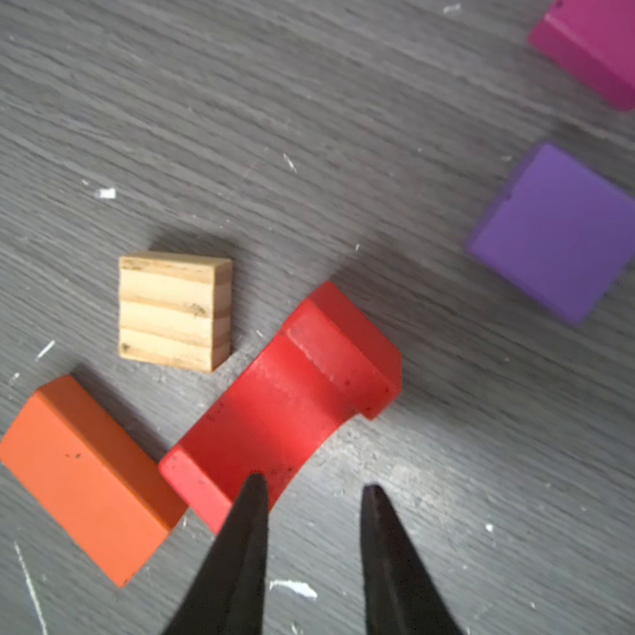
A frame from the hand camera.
Input: To centre the tan cube near (172, 288) in the photo, should the tan cube near (172, 288) be slid left or right, as seen from the camera?
A) left
B) right
Output: B
Input: A hand reaching in from which edge of the photo is more likely to knock the tan cube near (172, 288), right or left?
A) left
B) right
Output: A
